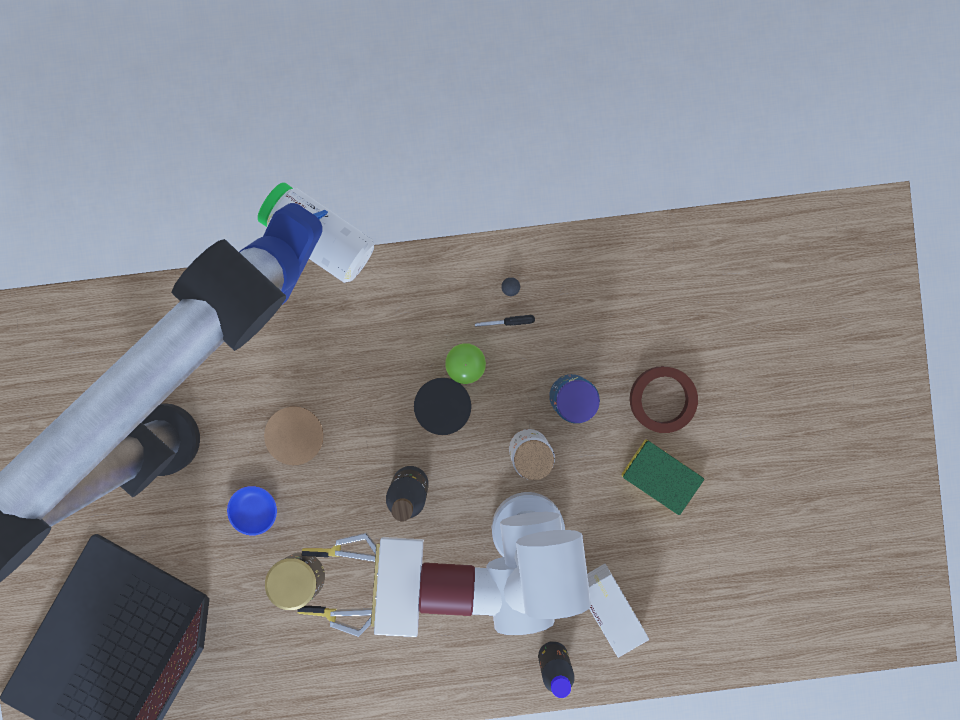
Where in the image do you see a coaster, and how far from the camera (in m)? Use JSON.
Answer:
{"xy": [293, 435], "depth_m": 1.725}

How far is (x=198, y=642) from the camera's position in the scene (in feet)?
5.12

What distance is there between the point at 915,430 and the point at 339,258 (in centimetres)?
100.2

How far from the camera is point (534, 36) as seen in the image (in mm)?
2621

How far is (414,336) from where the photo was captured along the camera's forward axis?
1724mm

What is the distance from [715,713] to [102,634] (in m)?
1.63

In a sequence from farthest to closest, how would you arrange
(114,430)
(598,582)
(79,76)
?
(79,76) → (598,582) → (114,430)

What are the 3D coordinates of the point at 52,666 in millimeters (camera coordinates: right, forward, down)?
(-698, 1730, 501)

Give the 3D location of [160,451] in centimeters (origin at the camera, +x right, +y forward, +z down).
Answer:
(-46.0, 152.4, 13.2)

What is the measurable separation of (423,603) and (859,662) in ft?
2.49

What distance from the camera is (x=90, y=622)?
1727mm

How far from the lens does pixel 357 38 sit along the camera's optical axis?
8.579 ft

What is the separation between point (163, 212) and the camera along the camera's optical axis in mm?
2629

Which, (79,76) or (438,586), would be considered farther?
(79,76)

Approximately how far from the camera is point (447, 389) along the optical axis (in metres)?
1.73

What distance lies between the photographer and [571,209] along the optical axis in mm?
2643

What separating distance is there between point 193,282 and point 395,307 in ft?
1.90
